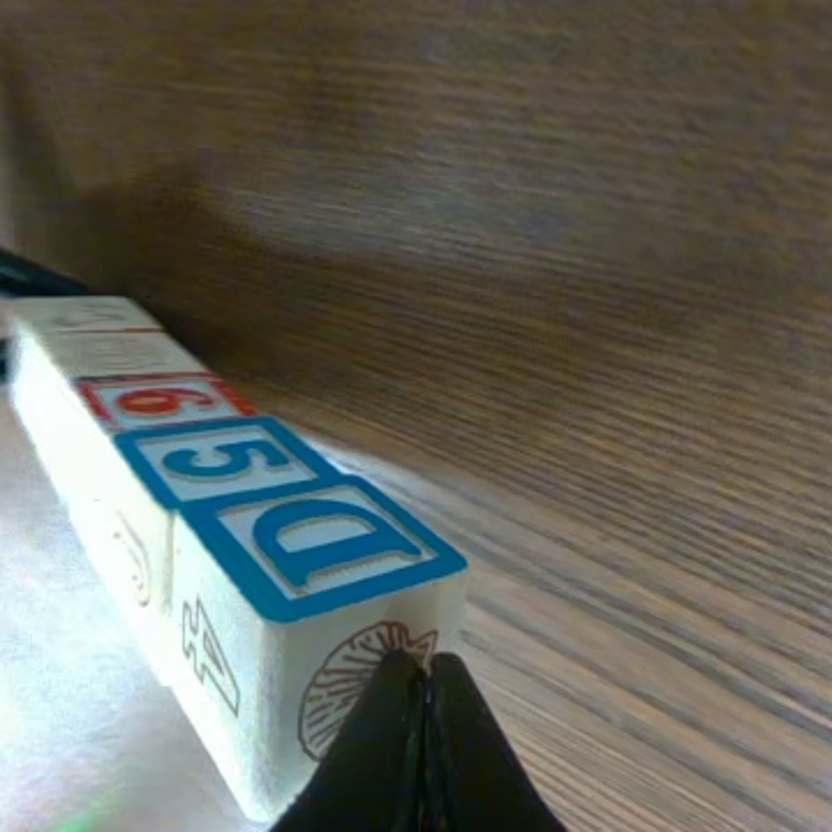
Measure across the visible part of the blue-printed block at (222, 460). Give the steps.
True size ~ 2.9 cm
Edges: (137, 473), (311, 448)
Apparent size = sqrt((311 - 137)**2 + (473 - 448)**2) = 176 px
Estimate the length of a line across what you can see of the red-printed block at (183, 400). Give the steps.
True size ~ 2.8 cm
Edges: (90, 405), (240, 397)
Apparent size = sqrt((240 - 90)**2 + (405 - 397)**2) = 150 px
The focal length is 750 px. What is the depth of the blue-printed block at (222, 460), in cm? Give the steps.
Distance from the camera = focal length * true size / apparent size = 750 * 2.9 / 176 = 12.4 cm
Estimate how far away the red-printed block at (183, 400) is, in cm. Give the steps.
Distance from the camera = focal length * true size / apparent size = 750 * 2.8 / 150 = 14.0 cm
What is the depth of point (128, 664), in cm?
25.4
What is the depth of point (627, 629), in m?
0.138
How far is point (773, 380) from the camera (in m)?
0.114
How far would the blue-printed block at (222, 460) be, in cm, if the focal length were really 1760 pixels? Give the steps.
Distance from the camera = focal length * true size / apparent size = 1760 * 2.9 / 176 = 29.0 cm
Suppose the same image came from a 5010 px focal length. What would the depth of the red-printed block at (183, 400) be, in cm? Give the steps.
Distance from the camera = focal length * true size / apparent size = 5010 * 2.8 / 150 = 93.5 cm
